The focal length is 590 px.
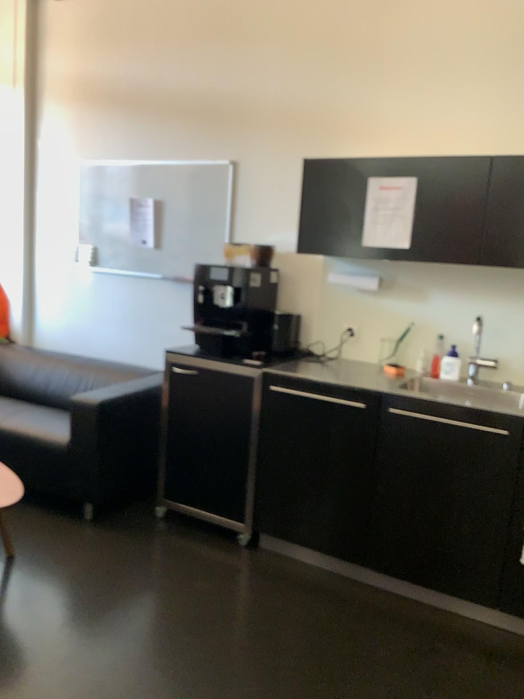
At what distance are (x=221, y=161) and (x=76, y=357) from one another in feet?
5.65

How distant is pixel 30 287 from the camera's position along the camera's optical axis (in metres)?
4.23

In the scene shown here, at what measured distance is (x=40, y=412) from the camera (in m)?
3.29

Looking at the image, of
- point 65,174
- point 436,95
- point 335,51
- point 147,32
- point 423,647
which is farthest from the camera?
point 65,174

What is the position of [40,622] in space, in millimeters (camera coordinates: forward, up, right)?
(2199, -1024, -827)

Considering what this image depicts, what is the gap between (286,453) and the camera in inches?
106

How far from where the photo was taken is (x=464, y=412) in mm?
2289

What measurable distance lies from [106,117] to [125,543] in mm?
2596

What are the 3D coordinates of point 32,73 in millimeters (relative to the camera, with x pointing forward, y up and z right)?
(4012, 1859, -1565)

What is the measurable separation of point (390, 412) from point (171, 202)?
1.94m

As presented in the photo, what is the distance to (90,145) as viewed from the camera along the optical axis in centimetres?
384

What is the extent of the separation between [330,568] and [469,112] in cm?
219

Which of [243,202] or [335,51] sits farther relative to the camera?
[243,202]

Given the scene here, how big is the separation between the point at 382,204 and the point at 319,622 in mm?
1762

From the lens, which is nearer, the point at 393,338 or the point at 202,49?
the point at 393,338

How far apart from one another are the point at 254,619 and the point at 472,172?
2.00 meters

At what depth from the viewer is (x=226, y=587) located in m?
2.50

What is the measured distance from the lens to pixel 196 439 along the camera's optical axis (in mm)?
2961

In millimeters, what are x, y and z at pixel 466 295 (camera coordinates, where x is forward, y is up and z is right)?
(2828, 252, 975)

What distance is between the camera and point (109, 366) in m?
3.95

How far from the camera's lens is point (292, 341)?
325 centimetres

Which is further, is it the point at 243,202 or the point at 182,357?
the point at 243,202

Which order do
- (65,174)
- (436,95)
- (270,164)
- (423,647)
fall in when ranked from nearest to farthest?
1. (423,647)
2. (436,95)
3. (270,164)
4. (65,174)
